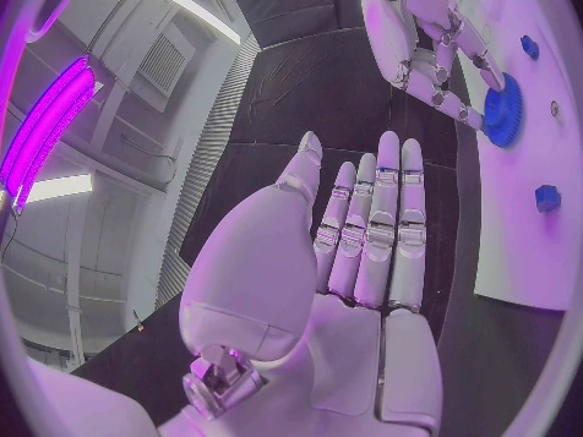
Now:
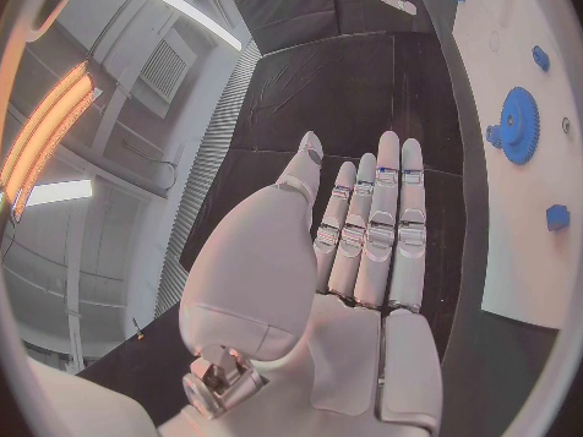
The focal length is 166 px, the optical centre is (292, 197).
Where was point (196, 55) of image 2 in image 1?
[195, 49]
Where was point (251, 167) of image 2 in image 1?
[250, 160]
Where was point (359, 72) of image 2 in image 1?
[358, 67]
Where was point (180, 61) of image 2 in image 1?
[179, 55]
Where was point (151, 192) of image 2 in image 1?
[150, 186]
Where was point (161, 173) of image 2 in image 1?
[160, 167]
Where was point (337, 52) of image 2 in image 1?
[336, 46]
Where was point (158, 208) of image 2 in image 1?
[158, 202]
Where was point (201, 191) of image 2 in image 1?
[201, 185]
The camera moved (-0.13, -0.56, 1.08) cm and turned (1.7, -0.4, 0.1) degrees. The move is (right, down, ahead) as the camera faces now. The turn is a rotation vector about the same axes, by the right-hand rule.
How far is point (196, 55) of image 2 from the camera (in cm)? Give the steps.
Same point in image 1: (195, 49)
Lens distortion: too large to triangulate
Depth ≈ 178.5 cm
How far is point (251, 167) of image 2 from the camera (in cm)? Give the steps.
Same point in image 1: (250, 160)
Lens distortion: too large to triangulate
Depth ≈ 100.1 cm
